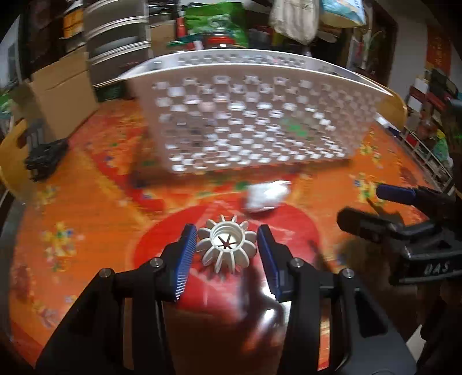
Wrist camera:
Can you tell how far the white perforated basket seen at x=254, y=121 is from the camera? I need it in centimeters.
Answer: 14.8
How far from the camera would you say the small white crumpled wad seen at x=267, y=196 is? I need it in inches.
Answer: 6.0
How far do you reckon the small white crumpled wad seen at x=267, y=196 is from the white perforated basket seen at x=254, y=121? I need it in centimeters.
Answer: 6.7
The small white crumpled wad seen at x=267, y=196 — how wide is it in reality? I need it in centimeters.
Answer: 2.6
